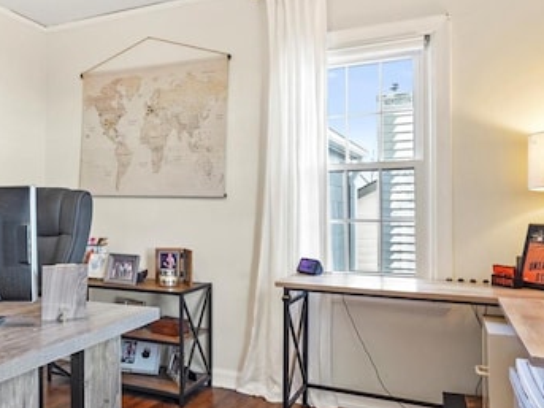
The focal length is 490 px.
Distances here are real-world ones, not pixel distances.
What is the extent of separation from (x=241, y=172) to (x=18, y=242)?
72.6 inches

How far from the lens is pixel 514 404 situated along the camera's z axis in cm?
198

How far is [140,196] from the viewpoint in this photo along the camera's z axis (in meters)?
3.39

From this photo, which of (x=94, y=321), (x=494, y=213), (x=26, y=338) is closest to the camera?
(x=26, y=338)

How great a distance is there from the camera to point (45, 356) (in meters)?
1.25

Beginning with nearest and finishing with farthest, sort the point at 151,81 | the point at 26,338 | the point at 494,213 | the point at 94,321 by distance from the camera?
the point at 26,338
the point at 94,321
the point at 494,213
the point at 151,81

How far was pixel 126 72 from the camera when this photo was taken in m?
3.46

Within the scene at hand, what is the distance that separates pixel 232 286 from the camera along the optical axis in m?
3.20

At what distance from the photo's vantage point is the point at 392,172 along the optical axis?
3.02 m

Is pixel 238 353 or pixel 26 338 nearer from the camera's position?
pixel 26 338

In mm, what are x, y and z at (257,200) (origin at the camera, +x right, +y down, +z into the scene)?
(-105, -19, 3162)

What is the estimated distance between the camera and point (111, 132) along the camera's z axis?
347 centimetres

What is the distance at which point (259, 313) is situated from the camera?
3.05 m

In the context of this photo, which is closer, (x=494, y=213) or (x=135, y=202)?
(x=494, y=213)

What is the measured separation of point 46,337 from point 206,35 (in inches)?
97.3

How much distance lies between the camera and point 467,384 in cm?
278

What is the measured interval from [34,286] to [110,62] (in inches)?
95.4

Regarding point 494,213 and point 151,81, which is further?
point 151,81

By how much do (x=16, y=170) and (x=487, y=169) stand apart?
306 centimetres

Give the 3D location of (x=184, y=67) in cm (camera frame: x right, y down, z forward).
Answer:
(-61, -93, 332)

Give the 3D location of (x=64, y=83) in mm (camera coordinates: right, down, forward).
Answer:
(-1631, -946, 3656)

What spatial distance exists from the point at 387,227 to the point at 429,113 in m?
0.68

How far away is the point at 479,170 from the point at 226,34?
1.74 metres
